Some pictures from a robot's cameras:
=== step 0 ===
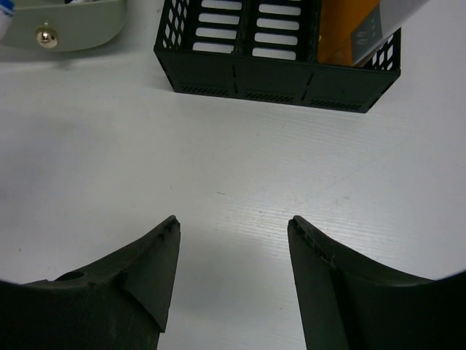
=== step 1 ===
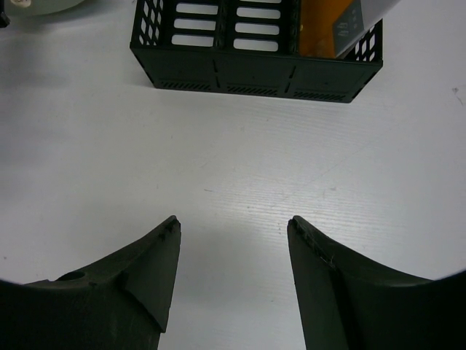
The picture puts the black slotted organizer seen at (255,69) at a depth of 301 mm.
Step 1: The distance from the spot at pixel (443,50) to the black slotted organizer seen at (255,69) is 263 mm.
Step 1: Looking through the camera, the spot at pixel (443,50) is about 369 mm away.
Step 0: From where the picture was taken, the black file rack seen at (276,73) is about 302 mm away.
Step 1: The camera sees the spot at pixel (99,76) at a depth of 368 mm.
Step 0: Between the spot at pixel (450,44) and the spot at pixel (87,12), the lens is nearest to the spot at pixel (87,12).
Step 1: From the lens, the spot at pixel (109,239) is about 336 mm away.
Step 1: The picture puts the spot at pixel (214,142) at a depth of 353 mm.
